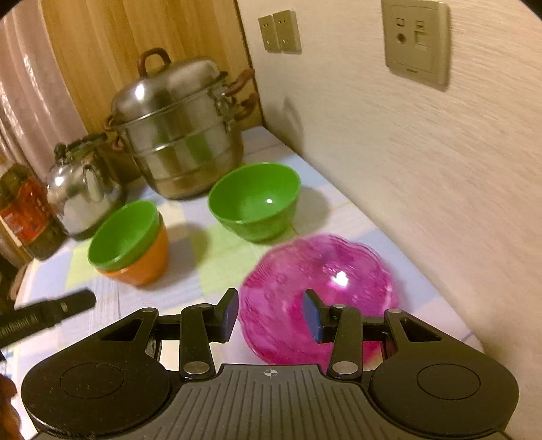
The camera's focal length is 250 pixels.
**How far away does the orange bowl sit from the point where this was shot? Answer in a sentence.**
Relative to the camera, the orange bowl sits at a depth of 35.0 centimetres.

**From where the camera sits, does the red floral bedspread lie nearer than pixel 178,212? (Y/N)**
This image doesn't seem to have a red floral bedspread in it.

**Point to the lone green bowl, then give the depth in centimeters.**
254,203, 46.3 centimetres

